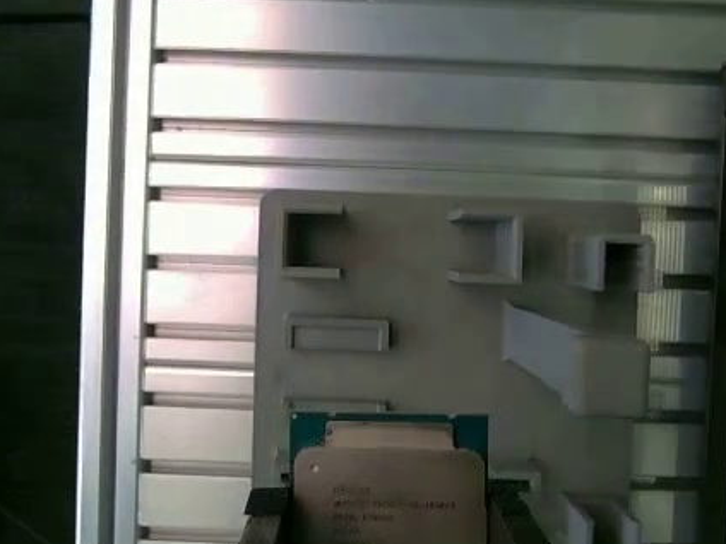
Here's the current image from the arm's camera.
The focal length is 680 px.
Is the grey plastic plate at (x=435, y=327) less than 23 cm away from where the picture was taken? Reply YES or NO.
NO
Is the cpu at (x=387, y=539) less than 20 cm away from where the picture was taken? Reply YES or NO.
YES
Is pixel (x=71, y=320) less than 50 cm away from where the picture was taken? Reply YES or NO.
NO
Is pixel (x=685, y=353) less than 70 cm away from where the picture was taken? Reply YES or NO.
YES
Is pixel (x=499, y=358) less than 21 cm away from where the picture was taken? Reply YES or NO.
NO
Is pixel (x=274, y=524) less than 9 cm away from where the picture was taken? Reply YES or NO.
NO
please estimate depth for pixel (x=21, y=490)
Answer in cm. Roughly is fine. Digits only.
123
